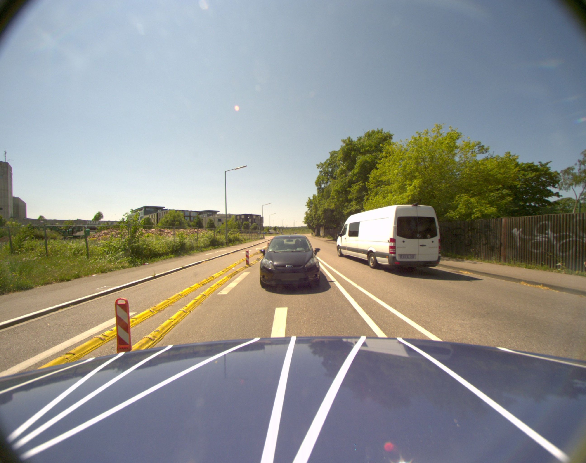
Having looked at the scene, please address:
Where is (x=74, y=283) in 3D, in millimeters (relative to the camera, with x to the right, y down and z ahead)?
(-7380, 1670, 6929)

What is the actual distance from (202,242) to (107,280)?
431 inches

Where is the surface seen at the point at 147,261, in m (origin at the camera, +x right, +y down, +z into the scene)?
(-7.75, 1.47, 10.88)

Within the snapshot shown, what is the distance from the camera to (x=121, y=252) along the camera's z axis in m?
9.88

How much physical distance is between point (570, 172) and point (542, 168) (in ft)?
44.0

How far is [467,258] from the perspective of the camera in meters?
10.7

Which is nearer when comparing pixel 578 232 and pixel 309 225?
pixel 578 232

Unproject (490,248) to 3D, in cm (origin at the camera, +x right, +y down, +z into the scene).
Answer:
(924, 71, 972)

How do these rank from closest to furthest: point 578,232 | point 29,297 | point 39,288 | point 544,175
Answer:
point 29,297 → point 39,288 → point 578,232 → point 544,175

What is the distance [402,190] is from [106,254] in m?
16.7

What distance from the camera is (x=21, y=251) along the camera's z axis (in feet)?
45.1

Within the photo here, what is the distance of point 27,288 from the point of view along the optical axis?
5.72m

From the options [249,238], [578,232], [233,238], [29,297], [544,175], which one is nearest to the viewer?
[29,297]

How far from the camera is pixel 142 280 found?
24.2 ft

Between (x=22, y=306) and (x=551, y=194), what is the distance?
232ft

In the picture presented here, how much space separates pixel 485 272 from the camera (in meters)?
8.12

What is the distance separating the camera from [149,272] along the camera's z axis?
883cm

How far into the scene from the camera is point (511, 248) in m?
8.83

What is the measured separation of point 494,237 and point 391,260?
20.8ft

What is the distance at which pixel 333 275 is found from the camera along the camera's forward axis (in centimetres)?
795

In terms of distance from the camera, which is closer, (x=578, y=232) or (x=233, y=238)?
(x=578, y=232)

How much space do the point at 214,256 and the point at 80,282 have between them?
7.54 m
